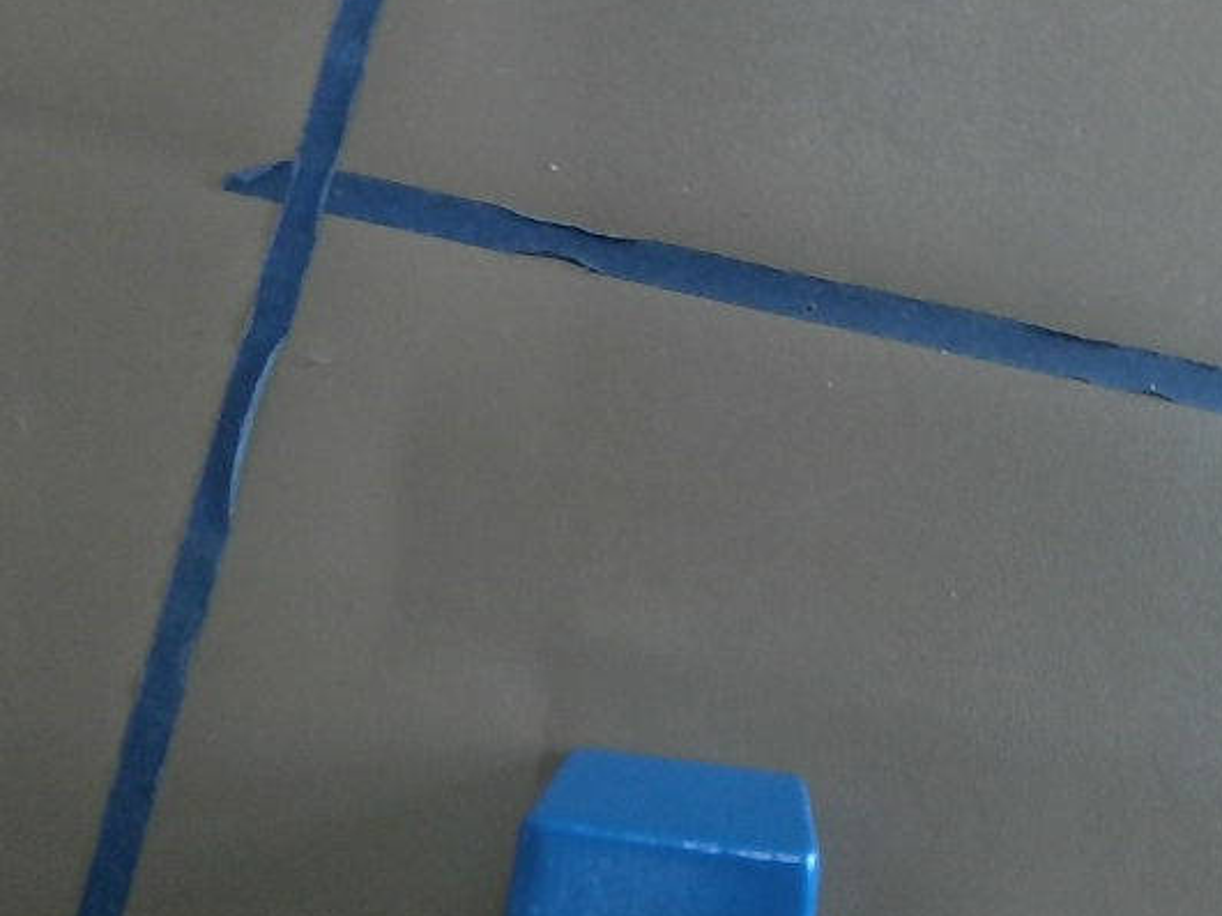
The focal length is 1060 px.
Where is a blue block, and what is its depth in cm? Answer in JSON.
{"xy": [640, 852], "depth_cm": 16.9}
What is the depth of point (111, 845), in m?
0.220
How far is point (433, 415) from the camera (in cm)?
22.8
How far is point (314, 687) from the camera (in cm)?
22.3
